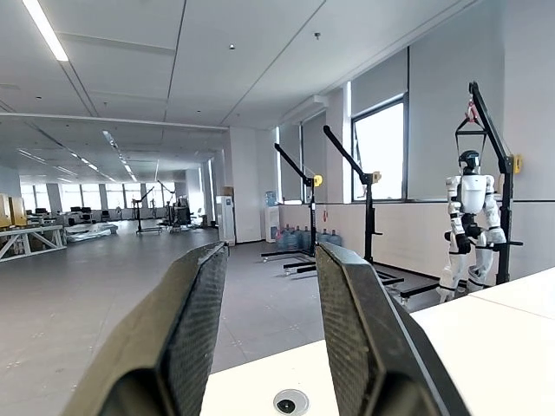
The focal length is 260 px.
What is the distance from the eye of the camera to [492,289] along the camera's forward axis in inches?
31.48

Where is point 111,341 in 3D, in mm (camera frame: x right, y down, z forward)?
(-37, 26, 60)

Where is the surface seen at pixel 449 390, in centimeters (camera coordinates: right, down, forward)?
(3.8, 3.6, 5.8)

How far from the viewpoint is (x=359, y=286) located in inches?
2.64

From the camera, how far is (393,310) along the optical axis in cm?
6.3

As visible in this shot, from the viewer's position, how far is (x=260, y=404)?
40.4 cm

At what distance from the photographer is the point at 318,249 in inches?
3.70

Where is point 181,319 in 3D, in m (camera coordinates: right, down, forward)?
(-0.022, 0.021, 0.060)

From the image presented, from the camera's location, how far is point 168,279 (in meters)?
0.070

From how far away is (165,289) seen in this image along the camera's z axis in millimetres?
66

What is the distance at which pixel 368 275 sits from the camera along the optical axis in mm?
71

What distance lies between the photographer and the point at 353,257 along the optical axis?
0.079 meters
